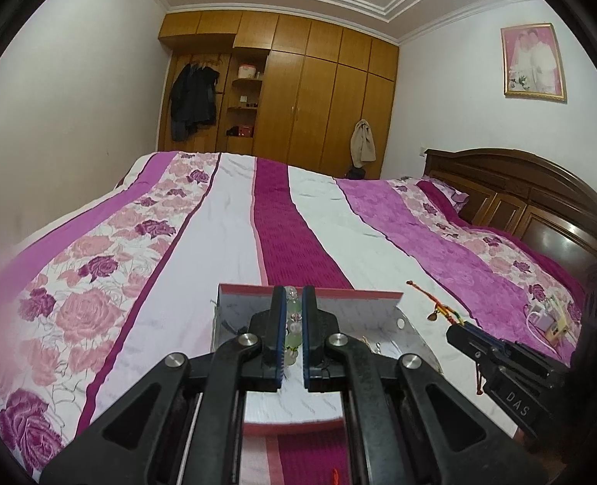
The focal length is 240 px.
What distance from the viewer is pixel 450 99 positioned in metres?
1.50

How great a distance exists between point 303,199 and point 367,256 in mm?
514

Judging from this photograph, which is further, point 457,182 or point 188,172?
point 457,182

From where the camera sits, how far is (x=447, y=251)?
0.76 meters

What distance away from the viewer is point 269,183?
1112 millimetres

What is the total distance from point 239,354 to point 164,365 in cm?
2.6

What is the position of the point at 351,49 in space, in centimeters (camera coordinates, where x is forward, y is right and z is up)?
(201.9, 63.9, 223.9)

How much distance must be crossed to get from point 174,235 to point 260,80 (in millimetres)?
2497

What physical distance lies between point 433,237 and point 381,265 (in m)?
0.51

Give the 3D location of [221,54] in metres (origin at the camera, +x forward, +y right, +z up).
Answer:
(2.215, -0.978, 2.413)

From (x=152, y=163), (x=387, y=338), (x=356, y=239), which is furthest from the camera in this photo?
(x=152, y=163)

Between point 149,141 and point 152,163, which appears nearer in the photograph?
point 152,163

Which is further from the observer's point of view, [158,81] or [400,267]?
[158,81]

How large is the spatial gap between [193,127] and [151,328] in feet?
9.82

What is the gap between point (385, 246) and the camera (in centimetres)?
70.3

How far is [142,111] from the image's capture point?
1.95 meters

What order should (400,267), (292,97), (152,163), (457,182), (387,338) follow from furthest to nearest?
1. (292,97)
2. (457,182)
3. (152,163)
4. (400,267)
5. (387,338)

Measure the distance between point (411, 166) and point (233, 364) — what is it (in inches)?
98.73

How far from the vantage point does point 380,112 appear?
2397 mm

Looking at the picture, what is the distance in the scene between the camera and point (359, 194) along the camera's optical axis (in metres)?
1.17

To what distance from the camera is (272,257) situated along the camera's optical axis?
0.52 m

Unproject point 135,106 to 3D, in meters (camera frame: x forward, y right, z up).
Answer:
(1.767, -1.736, 1.446)

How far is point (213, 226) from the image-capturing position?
614 mm
